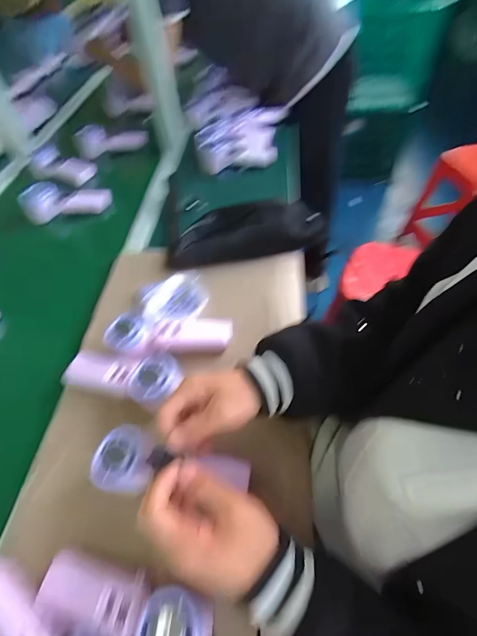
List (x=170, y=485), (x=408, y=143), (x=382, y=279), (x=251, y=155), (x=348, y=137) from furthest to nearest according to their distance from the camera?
1. (x=408, y=143)
2. (x=348, y=137)
3. (x=382, y=279)
4. (x=251, y=155)
5. (x=170, y=485)

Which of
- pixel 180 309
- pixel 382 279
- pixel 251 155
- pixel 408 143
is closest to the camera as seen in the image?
pixel 180 309

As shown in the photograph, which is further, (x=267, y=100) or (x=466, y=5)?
(x=466, y=5)

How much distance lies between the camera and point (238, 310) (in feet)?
2.238

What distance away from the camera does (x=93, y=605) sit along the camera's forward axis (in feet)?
0.967

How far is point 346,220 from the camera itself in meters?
1.976

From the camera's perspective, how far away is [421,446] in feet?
0.828

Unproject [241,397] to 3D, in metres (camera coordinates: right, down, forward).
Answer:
(0.003, 0.078, 0.323)

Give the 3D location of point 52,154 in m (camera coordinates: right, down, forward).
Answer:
(-0.450, -0.396, 0.792)

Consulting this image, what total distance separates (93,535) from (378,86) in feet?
6.163

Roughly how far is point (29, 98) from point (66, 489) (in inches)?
46.38

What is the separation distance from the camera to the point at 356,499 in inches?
12.77

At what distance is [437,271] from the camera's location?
30.1 cm

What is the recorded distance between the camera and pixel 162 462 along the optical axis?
0.311 metres

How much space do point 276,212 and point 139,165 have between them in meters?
0.522

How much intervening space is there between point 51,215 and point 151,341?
1.461 feet

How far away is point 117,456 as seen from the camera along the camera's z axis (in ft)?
1.151

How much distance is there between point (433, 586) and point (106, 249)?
2.605 ft

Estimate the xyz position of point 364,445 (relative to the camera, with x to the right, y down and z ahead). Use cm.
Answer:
(12.5, 12.6, 32.5)

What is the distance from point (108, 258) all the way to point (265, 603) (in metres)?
0.735

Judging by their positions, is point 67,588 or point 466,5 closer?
point 67,588

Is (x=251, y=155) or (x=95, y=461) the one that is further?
(x=251, y=155)

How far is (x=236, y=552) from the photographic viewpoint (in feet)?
0.815
